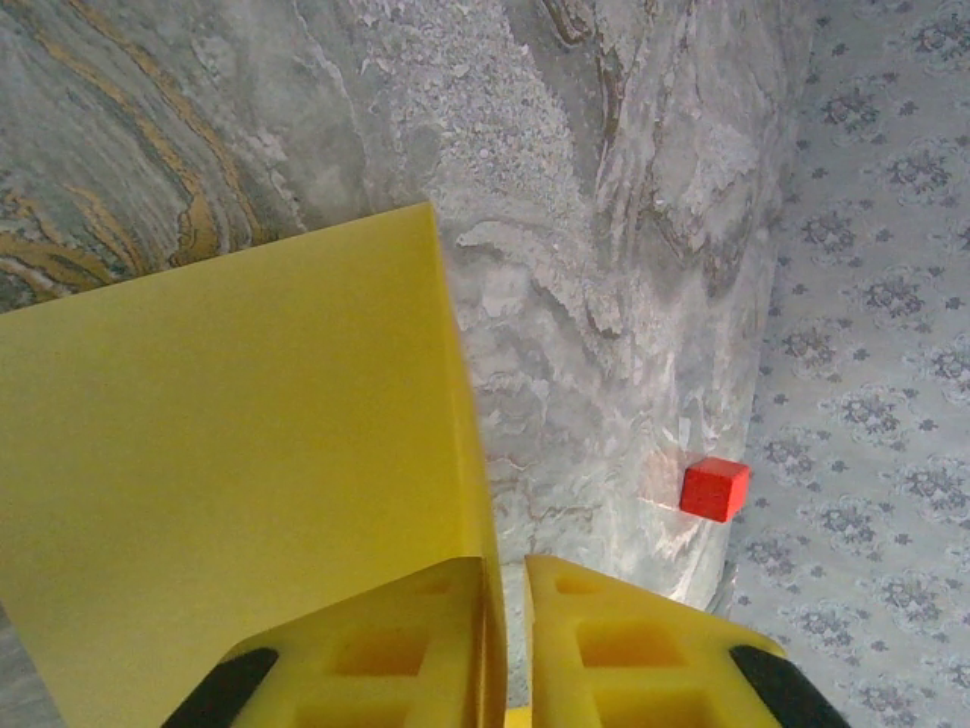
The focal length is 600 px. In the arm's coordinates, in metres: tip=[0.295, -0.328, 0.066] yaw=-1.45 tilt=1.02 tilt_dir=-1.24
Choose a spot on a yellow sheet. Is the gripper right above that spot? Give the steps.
Yellow sheet: pixel (240, 446)
Spot straight below the gripper: (312, 513)
Offset right in the image ≈ -0.012 m
Offset up in the image ≈ 0.018 m
Image right, in the arm's axes = (cos(yaw), sin(yaw)) = (cos(-1.45), sin(-1.45)) = (0.121, -0.993)
Image up, in the arm's axes = (-sin(yaw), cos(yaw)) = (0.993, 0.121)
Move = offset right · image right + offset up · image up = -0.012 · (0.121, -0.993) + 0.018 · (0.993, 0.121) = (0.016, 0.014) m
Goal = tip + move = (0.295, -0.328) + (0.016, 0.014) = (0.311, -0.314) m
Length of the move = √(0.016² + 0.014²) = 0.021 m
Lined up (within 0.02 m)? 0.021 ≥ 0.02, so no
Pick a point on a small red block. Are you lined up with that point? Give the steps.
Small red block: pixel (716, 484)
Spot straight below the gripper: (312, 513)
Offset right in the image ≈ 0.299 m
Offset up in the image ≈ -0.116 m, after correcting for the viewing angle (in raw pixels, the point is above the landing spot)
Image right, in the arm's axes = (cos(yaw), sin(yaw)) = (cos(-1.45), sin(-1.45)) = (0.121, -0.993)
Image up, in the arm's axes = (-sin(yaw), cos(yaw)) = (0.993, 0.121)
Move = offset right · image right + offset up · image up = 0.299 · (0.121, -0.993) + (-0.116) · (0.993, 0.121) = (-0.079, -0.311) m
Goal = tip + move = (0.295, -0.328) + (-0.079, -0.311) = (0.216, -0.639) m
Length of the move = √((-0.079)² + (-0.311)²) = 0.321 m
Lined up (within 0.02 m)? 0.321 ≥ 0.02, so no
